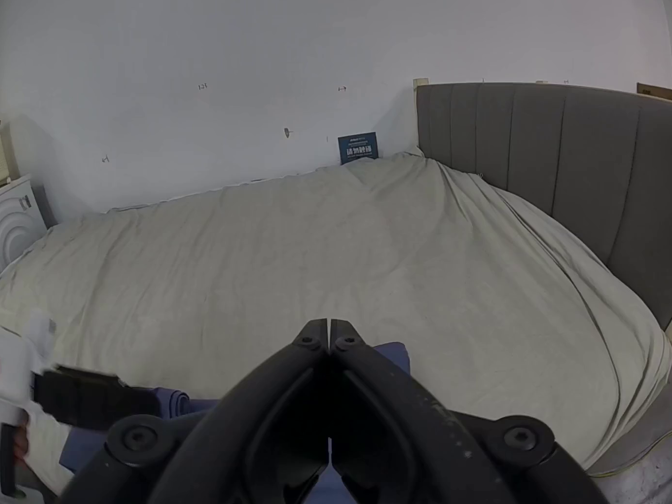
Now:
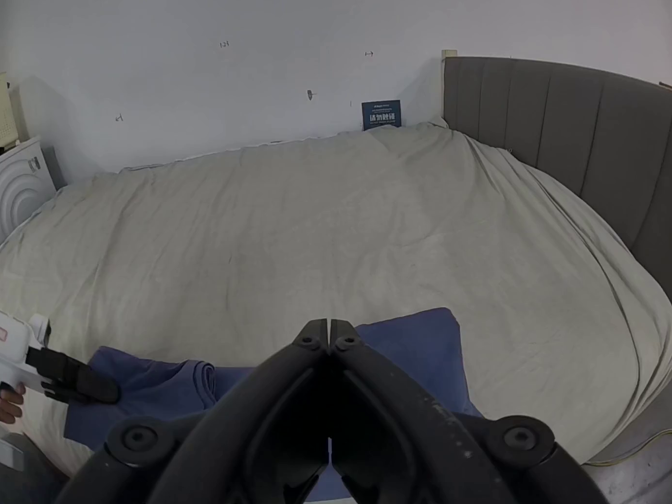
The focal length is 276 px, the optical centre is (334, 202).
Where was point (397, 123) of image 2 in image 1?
[374, 155]
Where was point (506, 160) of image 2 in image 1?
[476, 185]
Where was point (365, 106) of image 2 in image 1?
[341, 140]
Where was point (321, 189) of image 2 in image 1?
[294, 228]
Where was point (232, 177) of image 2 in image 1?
[212, 218]
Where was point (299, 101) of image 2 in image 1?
[276, 139]
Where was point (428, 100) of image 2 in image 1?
[403, 130]
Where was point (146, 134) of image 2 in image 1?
[132, 175]
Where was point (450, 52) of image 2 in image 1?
[421, 81]
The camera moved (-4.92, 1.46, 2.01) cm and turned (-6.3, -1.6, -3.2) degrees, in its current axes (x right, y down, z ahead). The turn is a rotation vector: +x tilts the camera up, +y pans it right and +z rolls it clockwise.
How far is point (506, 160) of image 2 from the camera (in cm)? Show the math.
Match in image 1: (476, 185)
Lens distortion: too large to triangulate
Depth by eye ≈ 61.2 cm
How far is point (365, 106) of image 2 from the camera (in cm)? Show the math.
Match in image 1: (341, 140)
Lens distortion: small
Without the rotation = (341, 140) rotated by (6.3, 1.6, 3.2) degrees = (353, 108)
Shift in x = 353 - 365 = -12 px
Pixels from centre = 353 - 334 = 19 px
Depth = (focal length × move right - pixels from centre × move ahead) / shift = (276 × (-4.92) - 19 × 2.01) / (-12) = (-1357.92 - 38.19) / (-12) = -1396.11 / (-12) = 116.3 cm
